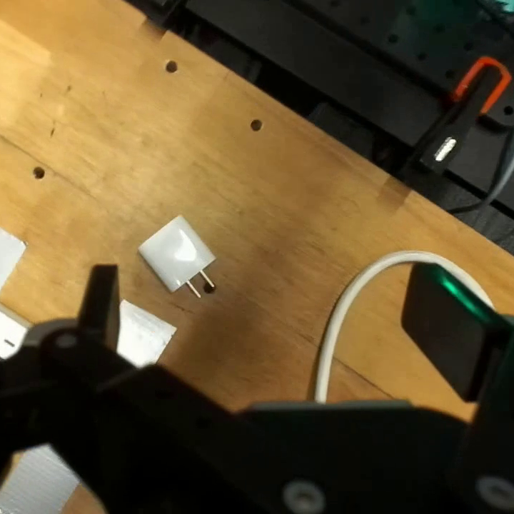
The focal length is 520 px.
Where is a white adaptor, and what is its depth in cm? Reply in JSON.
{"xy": [175, 252], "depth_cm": 38.0}
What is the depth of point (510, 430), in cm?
7.9
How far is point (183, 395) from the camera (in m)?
0.089
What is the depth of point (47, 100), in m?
0.411
